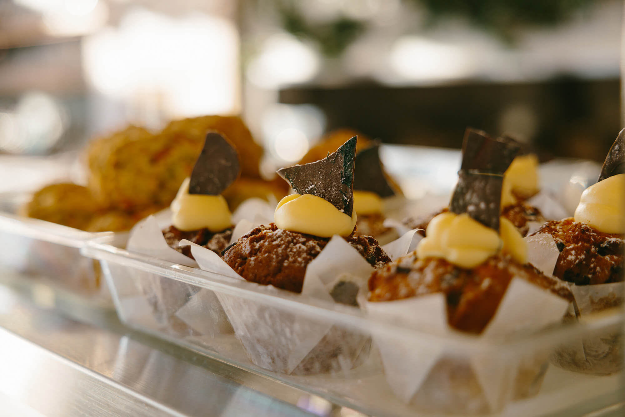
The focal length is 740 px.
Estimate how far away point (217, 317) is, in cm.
33.4
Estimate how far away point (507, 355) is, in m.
0.24
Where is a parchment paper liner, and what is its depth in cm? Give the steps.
Position in the image: (295, 328)
Edge pixels: (222, 305), (368, 335)
Size in pixels = √((368 - 222)² + (335 - 305)²) = 149 px
Physical size ≈ 6.3 cm
Depth = focal length · physical size / size in pixels = 740 · 6.3 / 149 = 31.3 cm
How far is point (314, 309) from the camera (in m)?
0.28
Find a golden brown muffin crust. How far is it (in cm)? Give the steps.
Position in the image: (457, 285)
Edge pixels: (368, 282), (569, 291)
Size in pixels = √((569 - 368)² + (291 - 282)²) = 201 px
Physical size ≈ 7.7 cm
Depth = focal length · physical size / size in pixels = 740 · 7.7 / 201 = 28.3 cm
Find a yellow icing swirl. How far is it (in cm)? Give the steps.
Position in the image: (469, 240)
Edge pixels: (422, 238), (524, 243)
Size in pixels = √((524 - 422)² + (243 - 238)²) = 102 px
Physical size ≈ 4.0 cm
Depth = focal length · physical size / size in pixels = 740 · 4.0 / 102 = 29.0 cm
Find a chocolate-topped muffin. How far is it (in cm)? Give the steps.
Position in the image: (291, 264)
Edge pixels: (287, 373), (347, 140)
Size in pixels = √((347 - 287)² + (373 - 140)²) = 241 px
Physical size ≈ 10.8 cm
Depth = focal length · physical size / size in pixels = 740 · 10.8 / 241 = 33.2 cm
